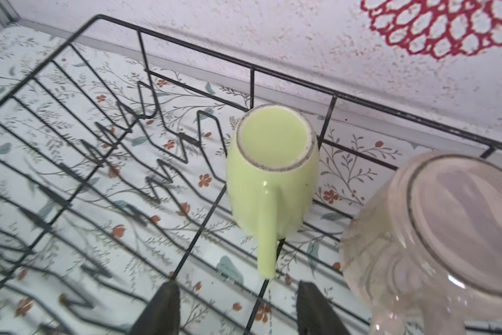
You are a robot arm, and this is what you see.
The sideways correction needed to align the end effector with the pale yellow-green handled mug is 1.1 inches to the right.
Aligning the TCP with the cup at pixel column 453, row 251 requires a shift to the right.
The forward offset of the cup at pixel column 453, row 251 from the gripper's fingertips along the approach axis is 1.4 inches.
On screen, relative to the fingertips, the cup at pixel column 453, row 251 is higher.
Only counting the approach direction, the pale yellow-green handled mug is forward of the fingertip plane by 4.1 inches.
